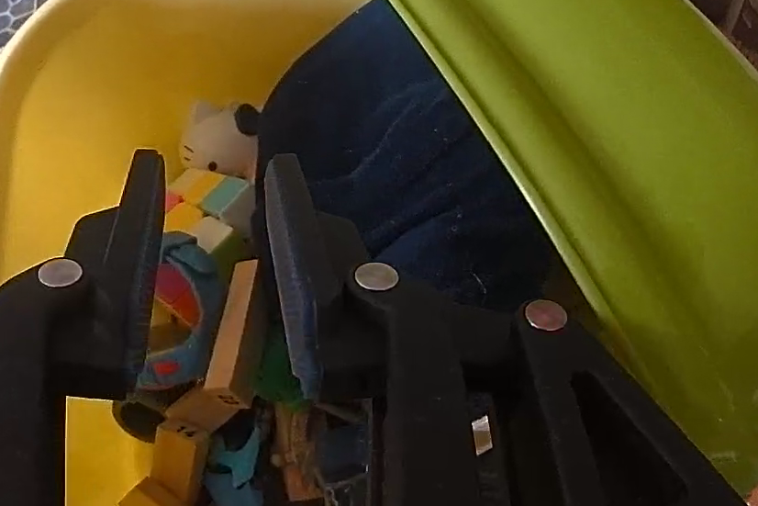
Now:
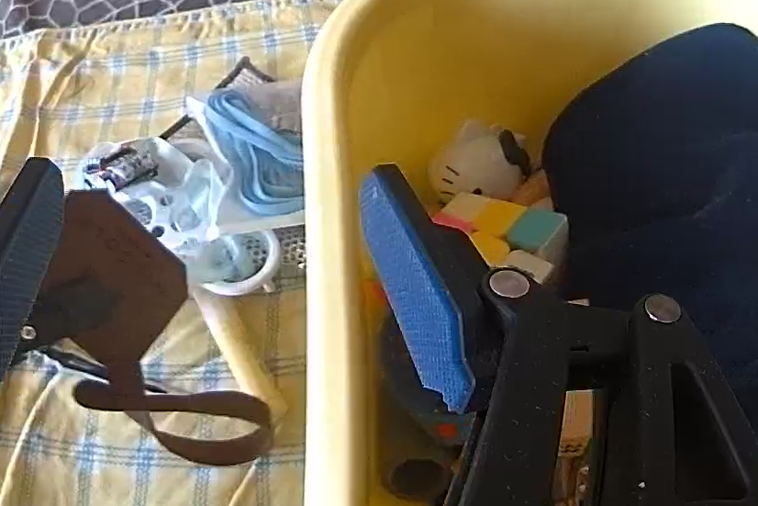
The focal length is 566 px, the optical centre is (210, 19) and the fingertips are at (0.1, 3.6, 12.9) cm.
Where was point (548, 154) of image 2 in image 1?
[263, 123]
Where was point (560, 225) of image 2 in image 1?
[242, 190]
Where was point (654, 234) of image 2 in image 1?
[318, 192]
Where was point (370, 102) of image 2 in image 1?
[78, 107]
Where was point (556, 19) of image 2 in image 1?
out of view
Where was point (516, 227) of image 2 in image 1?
[209, 196]
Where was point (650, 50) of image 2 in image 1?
[362, 7]
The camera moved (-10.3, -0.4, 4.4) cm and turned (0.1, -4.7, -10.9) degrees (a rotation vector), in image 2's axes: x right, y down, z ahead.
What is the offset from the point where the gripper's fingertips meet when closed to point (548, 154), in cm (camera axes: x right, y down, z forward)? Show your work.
In image 1: (263, 123)
Lens distortion: too large to triangulate
Depth by eye ≈ 19.6 cm
Right of the camera ≈ 13.8 cm
Down from the camera ≈ 5.5 cm
Offset = (right, down, depth) - fingertips = (13.8, 5.5, 19.6) - (0.1, 3.6, 12.9) = (13.7, 1.9, 6.7) cm
Between the fingers? no
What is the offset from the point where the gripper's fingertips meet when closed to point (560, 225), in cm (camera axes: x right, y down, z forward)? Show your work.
In image 1: (242, 190)
Lens distortion: too large to triangulate
Depth by eye ≈ 15.9 cm
Right of the camera ≈ 12.1 cm
Down from the camera ≈ 7.1 cm
Offset = (right, down, depth) - fingertips = (12.1, 7.1, 15.9) - (0.1, 3.6, 12.9) = (12.0, 3.5, 3.0) cm
Between the fingers? no
